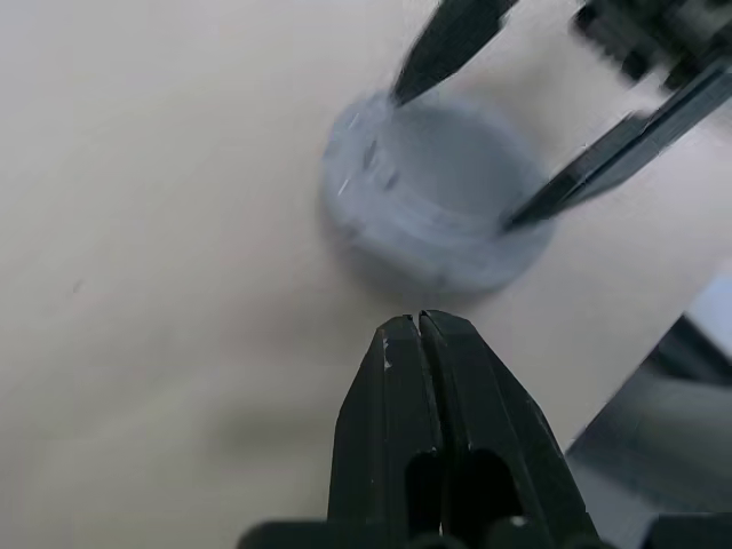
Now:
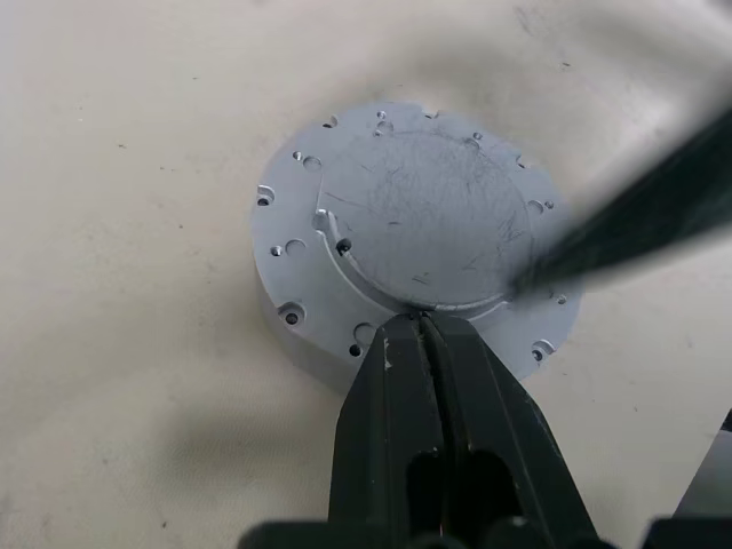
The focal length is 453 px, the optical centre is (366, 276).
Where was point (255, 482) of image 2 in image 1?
[295, 358]
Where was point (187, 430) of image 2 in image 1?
[246, 318]
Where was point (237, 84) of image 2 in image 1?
[283, 73]
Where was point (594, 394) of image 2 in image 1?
[554, 321]
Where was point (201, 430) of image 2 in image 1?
[257, 319]
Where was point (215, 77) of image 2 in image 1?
[266, 67]
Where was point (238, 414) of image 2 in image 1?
[283, 311]
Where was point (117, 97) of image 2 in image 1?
[192, 79]
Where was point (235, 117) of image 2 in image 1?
[281, 98]
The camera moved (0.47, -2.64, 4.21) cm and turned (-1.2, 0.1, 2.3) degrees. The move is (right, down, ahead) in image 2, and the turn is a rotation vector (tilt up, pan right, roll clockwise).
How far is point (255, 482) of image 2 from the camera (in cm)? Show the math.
Match in image 1: (295, 358)
Lens distortion: small
With the camera's turn undone = (295, 358) rotated by (1.2, -0.1, -2.3) degrees = (298, 351)
Disparity in y = 351 - 482 = -131 px
Pixels from centre = 351 - 276 = 75 px
Depth = (focal length × move down - pixels from centre × move ahead) / disparity = (453 × (-2.64) - 75 × 4.21) / (-131) = (-1195.92 - 315.75) / (-131) = -1511.67 / (-131) = 11.5 cm
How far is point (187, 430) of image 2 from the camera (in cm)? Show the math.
Match in image 1: (246, 318)
Lens distortion: small
With the camera's turn undone = (246, 318) rotated by (1.2, -0.1, -2.3) degrees = (247, 313)
Disparity in y = 313 - 430 = -117 px
Pixels from centre = 313 - 276 = 37 px
Depth = (focal length × move down - pixels from centre × move ahead) / disparity = (453 × (-2.64) - 37 × 4.21) / (-117) = (-1195.92 - 155.77) / (-117) = -1351.69 / (-117) = 11.6 cm
